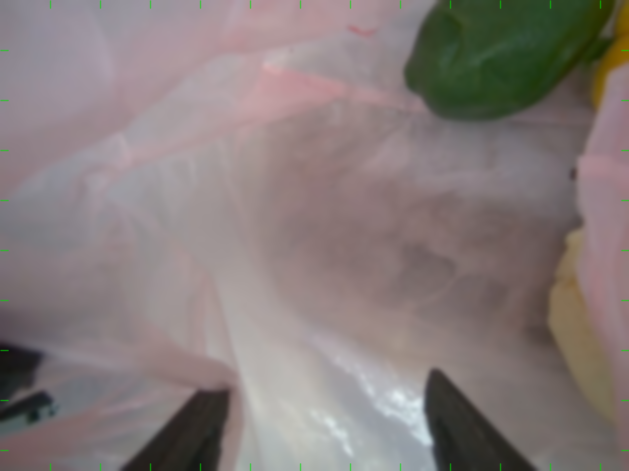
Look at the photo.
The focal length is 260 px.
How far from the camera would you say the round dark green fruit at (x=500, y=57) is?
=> ~0.114 m
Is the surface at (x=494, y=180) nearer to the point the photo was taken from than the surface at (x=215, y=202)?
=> yep
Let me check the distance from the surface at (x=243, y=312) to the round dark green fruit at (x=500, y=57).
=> ~0.227 m
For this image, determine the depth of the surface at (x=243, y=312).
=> ~0.227 m
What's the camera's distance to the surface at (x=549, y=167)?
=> ~0.143 m
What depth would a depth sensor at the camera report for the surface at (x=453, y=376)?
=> ~0.156 m
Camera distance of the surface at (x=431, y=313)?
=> ~0.165 m
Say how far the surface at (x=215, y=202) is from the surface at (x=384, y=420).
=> ~0.213 m
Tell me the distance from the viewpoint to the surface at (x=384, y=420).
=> ~0.171 m
